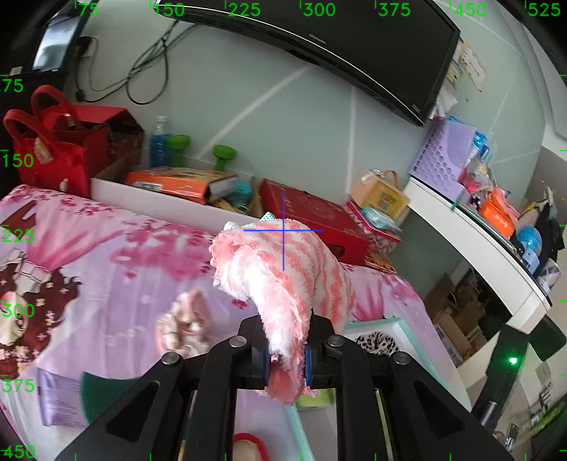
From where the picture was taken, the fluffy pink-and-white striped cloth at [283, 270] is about 9.2 cm away.
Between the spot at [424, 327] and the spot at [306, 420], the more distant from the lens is the spot at [424, 327].
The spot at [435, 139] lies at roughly 65.6 cm from the camera.
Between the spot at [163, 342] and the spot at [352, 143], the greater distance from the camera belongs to the spot at [352, 143].
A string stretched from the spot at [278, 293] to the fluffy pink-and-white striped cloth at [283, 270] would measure 1.1 cm.
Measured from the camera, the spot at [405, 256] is 114.3 cm away.
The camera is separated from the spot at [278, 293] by 8.7 cm.
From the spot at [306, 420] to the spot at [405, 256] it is 119.0 cm.
